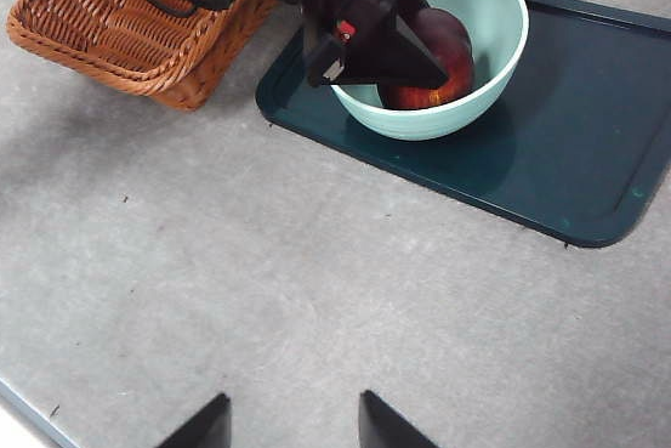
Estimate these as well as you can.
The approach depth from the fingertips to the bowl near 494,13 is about 10.5 inches.
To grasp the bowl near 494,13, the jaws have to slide right.
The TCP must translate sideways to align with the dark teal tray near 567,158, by 6.4 inches right.
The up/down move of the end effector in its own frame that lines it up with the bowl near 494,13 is 4.0 inches up.
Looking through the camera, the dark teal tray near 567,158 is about 12.8 inches away.
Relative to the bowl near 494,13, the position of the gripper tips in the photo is lower.
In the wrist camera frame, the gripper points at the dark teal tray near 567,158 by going up.
